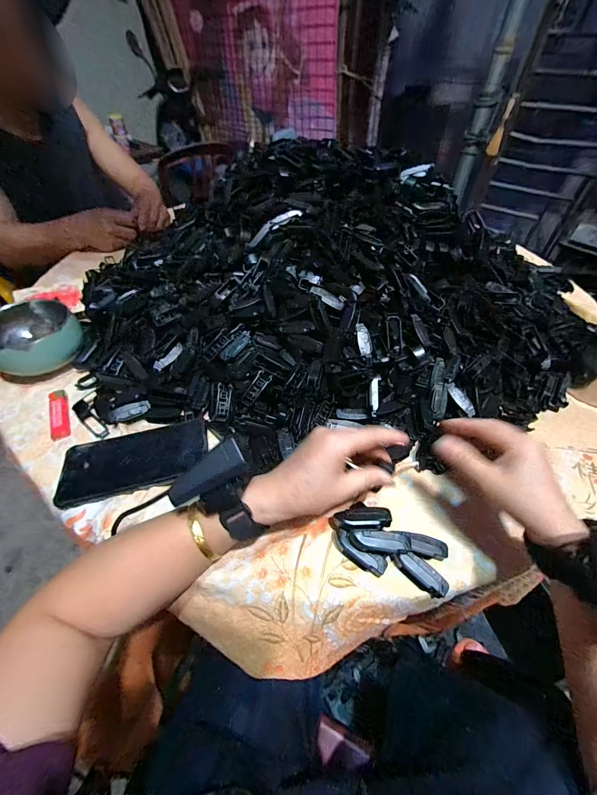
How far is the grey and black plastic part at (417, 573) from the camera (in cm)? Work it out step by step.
Opposite edges: (399, 554), (446, 595)
True size across the view: about 5.9 cm
Size in pixels = sqrt((446 - 399)^2 + (595 - 554)^2) = 62 px
Focal length: about 310 px
Depth = focal length * true size / size in pixels = 310 * 5.9 / 62 = 29.5 cm
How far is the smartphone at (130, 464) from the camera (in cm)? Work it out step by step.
Opposite edges: (57, 482), (207, 444)
True size across the view: about 18.1 cm
Size in pixels = sqrt((207 - 57)^2 + (482 - 444)^2) = 155 px
Depth = focal length * true size / size in pixels = 310 * 18.1 / 155 = 36.2 cm
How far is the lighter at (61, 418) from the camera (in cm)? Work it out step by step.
Opposite edges: (57, 390), (61, 440)
True size across the view: about 6.6 cm
Size in pixels = sqrt((61 - 57)^2 + (440 - 390)^2) = 50 px
Depth = focal length * true size / size in pixels = 310 * 6.6 / 50 = 40.9 cm
